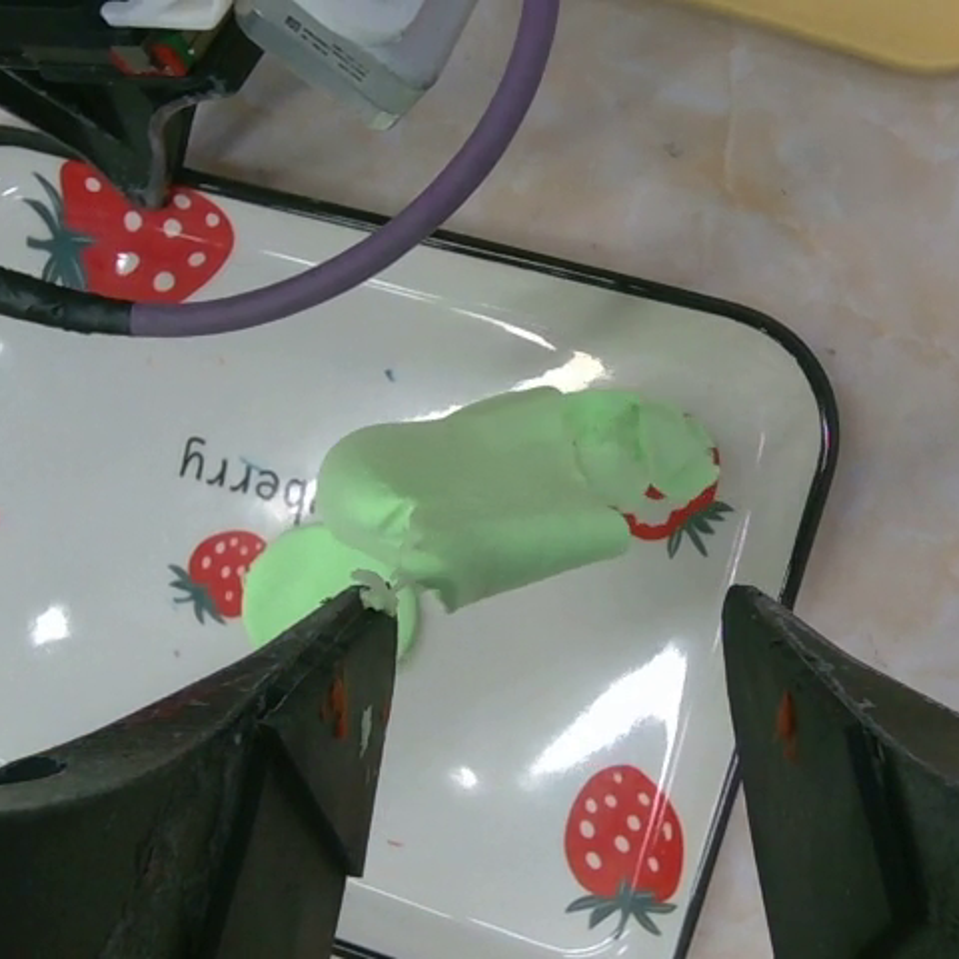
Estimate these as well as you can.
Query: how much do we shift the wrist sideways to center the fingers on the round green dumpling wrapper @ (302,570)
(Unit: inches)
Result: left 3.8 in
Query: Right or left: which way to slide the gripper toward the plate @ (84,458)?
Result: left
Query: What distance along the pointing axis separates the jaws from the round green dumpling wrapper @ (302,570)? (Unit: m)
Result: ~0.101 m
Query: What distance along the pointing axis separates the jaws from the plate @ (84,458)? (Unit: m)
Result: ~0.143 m
